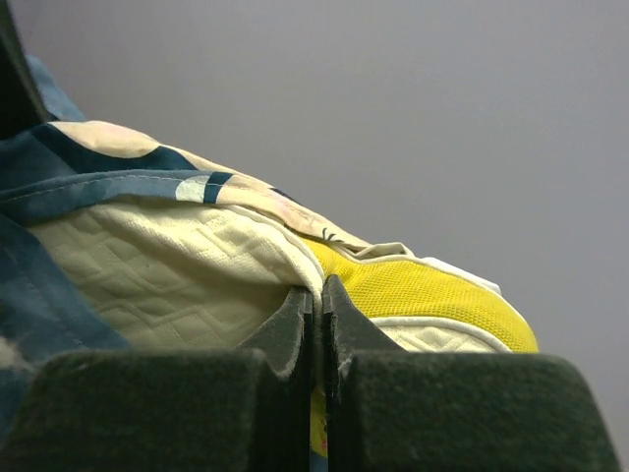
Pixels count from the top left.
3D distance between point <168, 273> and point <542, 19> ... 21.5 in
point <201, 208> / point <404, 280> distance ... 3.3 in
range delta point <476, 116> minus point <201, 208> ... 14.3 in
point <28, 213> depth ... 5.2 in
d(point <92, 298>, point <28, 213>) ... 1.4 in
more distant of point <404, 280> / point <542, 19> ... point <542, 19>
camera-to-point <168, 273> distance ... 5.5 in
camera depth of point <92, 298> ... 5.5 in
